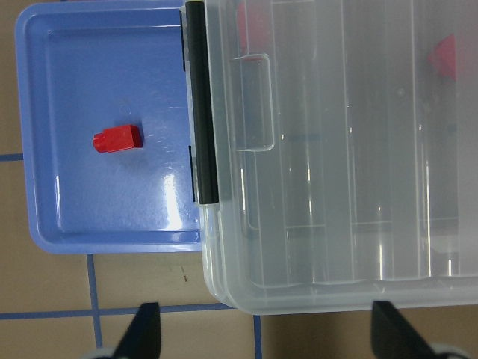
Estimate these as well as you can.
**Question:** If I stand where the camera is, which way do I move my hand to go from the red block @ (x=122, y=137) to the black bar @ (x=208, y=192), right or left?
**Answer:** right

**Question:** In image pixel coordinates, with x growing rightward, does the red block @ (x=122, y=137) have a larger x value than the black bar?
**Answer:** no

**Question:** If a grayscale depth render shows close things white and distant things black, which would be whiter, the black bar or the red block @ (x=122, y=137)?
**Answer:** the black bar

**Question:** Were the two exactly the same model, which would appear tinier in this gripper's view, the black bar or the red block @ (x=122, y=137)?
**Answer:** the red block

